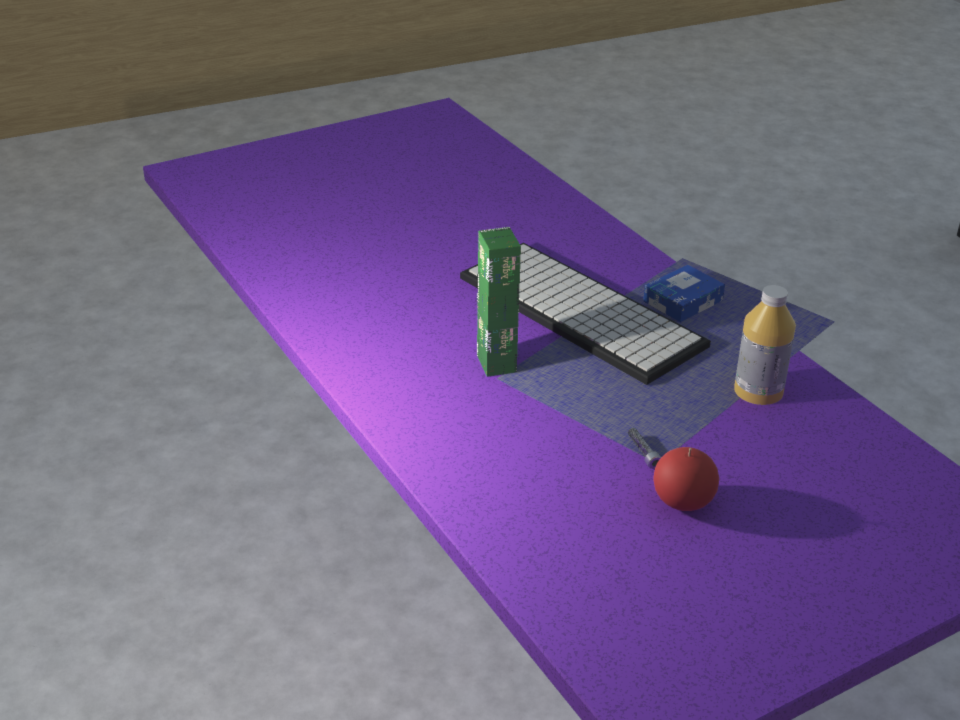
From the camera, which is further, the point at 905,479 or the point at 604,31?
the point at 604,31

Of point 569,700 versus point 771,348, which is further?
point 771,348

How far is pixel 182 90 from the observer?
14.046 ft

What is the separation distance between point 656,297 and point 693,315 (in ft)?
0.19

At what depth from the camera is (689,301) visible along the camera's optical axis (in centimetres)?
177.6

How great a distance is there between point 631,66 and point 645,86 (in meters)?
0.18

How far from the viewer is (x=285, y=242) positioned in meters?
1.96

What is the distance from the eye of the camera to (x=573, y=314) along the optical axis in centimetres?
176.7

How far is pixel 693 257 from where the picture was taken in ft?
11.63

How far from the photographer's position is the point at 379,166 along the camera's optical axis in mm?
2171

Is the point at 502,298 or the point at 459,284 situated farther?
the point at 459,284

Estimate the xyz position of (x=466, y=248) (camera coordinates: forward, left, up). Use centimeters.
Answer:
(194.7, 2.0, 16.9)

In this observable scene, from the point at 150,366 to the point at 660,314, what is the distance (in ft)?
5.51

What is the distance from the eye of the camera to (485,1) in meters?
4.58

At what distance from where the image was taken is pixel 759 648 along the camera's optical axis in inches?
50.90

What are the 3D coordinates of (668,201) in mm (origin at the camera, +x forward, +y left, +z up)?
(3814, -560, 471)

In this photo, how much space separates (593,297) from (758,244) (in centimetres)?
192.4
